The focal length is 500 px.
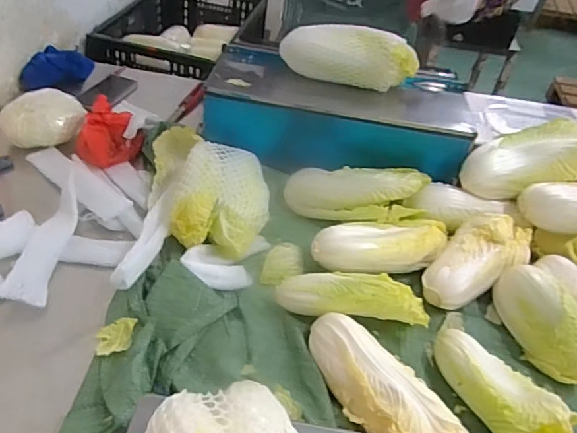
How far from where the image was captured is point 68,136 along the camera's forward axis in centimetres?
94.0

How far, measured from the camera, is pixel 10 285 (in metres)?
0.671

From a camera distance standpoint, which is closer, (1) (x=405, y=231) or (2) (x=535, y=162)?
(1) (x=405, y=231)

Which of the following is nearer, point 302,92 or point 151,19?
point 302,92

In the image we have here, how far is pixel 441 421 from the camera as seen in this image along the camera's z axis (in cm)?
58.2

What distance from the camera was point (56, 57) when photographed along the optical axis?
1.121 m

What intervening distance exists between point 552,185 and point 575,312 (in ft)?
0.920

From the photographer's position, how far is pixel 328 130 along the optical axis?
99.6 centimetres

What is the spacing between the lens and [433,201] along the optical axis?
89.0cm

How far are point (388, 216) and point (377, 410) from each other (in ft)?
1.131

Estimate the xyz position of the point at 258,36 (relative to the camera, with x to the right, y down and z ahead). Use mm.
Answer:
(-113, -660, 1831)

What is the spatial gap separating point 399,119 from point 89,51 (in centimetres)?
86.3

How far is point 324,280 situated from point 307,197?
0.681 feet

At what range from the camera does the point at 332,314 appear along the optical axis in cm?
67.5

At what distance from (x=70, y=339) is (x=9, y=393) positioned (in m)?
0.096

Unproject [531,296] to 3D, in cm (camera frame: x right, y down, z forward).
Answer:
(35.1, 11.6, 74.6)

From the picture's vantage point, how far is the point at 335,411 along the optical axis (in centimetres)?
61.5

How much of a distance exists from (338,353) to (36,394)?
38.3 centimetres

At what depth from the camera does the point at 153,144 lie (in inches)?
36.84

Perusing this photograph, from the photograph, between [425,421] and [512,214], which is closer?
[425,421]

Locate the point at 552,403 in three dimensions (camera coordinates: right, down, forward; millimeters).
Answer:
(308, 218, 603)

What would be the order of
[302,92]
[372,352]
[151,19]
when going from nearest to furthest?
[372,352], [302,92], [151,19]

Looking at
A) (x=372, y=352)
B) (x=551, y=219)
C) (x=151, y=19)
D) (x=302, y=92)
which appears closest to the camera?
(x=372, y=352)
